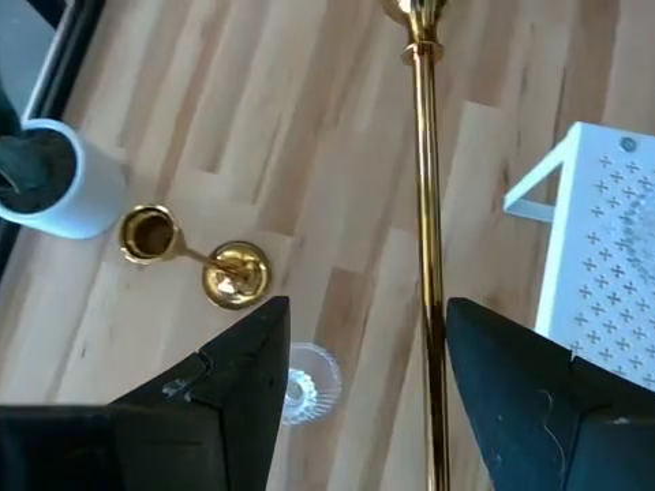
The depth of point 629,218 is 26.1 cm.
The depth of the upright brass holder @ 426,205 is 11.4 cm.
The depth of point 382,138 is 45.3 cm.
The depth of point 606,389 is 6.2 cm.
